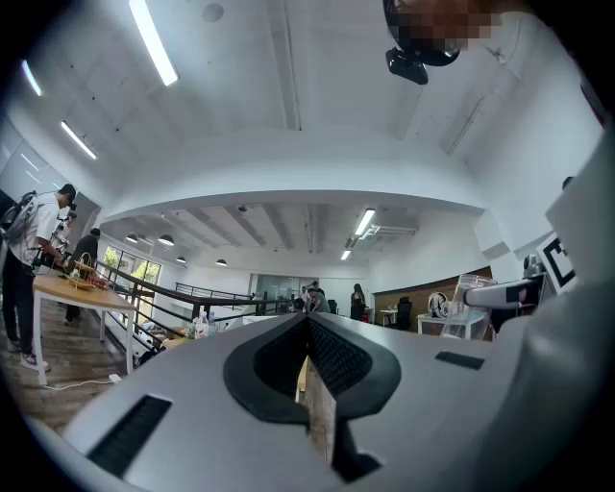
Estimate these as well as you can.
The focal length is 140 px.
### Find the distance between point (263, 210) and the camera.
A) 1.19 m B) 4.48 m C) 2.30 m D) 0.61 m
B)

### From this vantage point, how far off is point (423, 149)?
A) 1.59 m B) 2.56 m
A)

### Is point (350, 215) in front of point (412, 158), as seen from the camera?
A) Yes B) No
B)

